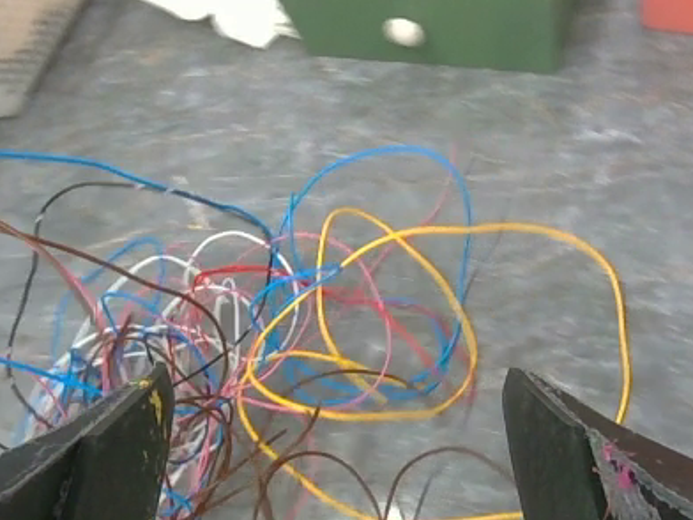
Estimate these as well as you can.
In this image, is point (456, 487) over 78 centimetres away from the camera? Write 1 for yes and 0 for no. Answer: 0
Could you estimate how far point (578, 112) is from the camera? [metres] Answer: 0.411 metres
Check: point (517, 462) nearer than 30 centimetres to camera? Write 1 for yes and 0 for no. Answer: 1
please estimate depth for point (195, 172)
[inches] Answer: 19.7 inches
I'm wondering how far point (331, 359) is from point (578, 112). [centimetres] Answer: 20.6 centimetres
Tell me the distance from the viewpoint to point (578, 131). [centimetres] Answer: 40.5 centimetres
